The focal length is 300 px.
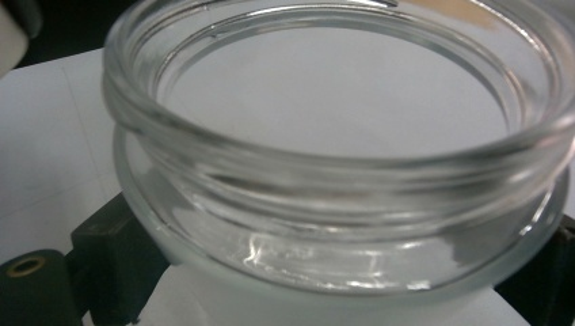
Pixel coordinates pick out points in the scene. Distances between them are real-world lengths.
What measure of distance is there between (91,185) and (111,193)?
0.022 m

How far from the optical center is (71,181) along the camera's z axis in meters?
0.240

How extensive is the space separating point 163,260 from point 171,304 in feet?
0.367

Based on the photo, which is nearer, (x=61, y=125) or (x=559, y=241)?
(x=559, y=241)

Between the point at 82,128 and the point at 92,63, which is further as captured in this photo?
the point at 92,63

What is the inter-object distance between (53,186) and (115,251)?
0.234 metres

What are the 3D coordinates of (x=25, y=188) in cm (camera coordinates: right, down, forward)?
(-21.2, 2.1, 23.7)

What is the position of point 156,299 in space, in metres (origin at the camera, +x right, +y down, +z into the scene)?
(-0.076, 0.080, 0.172)

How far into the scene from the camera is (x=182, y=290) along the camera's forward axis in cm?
17.6

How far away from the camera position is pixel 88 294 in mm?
60

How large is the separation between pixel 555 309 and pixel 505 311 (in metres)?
0.125

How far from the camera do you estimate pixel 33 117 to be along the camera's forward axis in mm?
302

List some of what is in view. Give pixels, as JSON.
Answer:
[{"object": "jar", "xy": [339, 169]}]

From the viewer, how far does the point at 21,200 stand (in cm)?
22.8

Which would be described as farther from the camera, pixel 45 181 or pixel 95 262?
pixel 45 181

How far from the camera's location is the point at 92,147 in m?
0.267

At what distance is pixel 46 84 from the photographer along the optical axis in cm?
34.3

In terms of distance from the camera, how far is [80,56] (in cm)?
39.0
